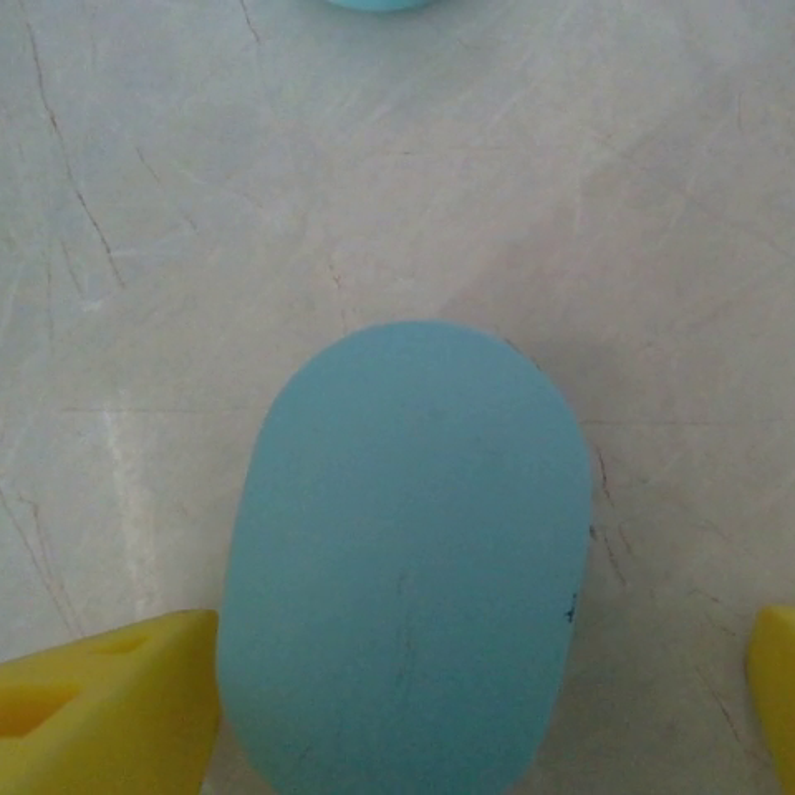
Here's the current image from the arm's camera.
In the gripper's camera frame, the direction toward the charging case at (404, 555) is up.
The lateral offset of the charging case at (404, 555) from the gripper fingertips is 0.9 cm left.
